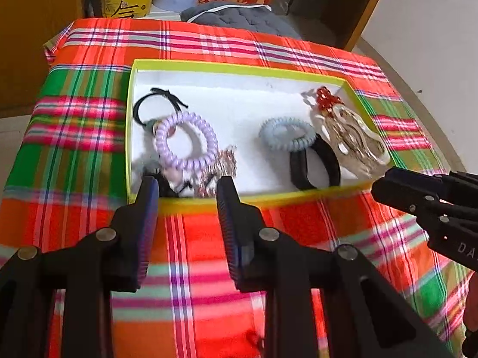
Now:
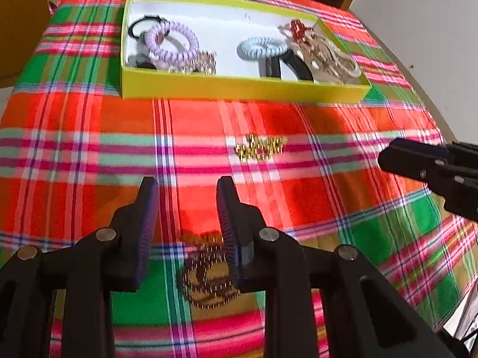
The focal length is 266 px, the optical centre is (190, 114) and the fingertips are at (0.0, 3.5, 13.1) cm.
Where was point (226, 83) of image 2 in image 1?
[249, 202]
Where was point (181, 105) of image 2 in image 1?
[196, 222]
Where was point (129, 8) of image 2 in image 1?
[134, 80]
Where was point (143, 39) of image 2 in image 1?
[151, 132]
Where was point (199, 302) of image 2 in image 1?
out of view
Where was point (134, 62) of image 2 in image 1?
[142, 169]
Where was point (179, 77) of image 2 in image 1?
[197, 204]
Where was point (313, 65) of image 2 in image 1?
[340, 149]
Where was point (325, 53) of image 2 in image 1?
[354, 136]
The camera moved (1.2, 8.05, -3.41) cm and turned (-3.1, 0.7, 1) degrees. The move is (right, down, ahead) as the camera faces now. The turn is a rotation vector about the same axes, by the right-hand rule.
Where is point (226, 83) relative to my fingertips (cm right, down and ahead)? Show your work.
Same point in image 1: (249, 202)
Lens distortion: small
Corrected for the turn = (249, 202) rotated by (3.1, -0.7, -1) degrees = (246, 185)
Disparity in y = 185 - 83 = 102 px
Pixels from centre = 185 - 114 = 71 px
Depth = (focal length * move down - pixels from centre * move ahead) / disparity = (266 * 8.05 - 71 * (-3.41)) / 102 = (2141.3 - (-242.11)) / 102 = 2383.41 / 102 = 23.4 cm
Right of the camera ≈ 3.3 cm
Down from the camera ≈ -2.8 cm
From the fingertips = (right, down, depth) - fingertips = (3.3, -2.8, 23.4) - (0.0, 3.5, 13.1) = (3.3, -6.3, 10.3) cm
Between the fingers? no
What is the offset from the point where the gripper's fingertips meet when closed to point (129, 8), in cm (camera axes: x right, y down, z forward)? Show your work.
Same point in image 1: (134, 80)
Lens distortion: too large to triangulate
Depth by eye ≈ 28.5 cm
Right of the camera ≈ -7.1 cm
Down from the camera ≈ -12.3 cm
From the fingertips = (right, down, depth) - fingertips = (-7.1, -12.3, 28.5) - (0.0, 3.5, 13.1) = (-7.1, -15.8, 15.4) cm
Between the fingers? no
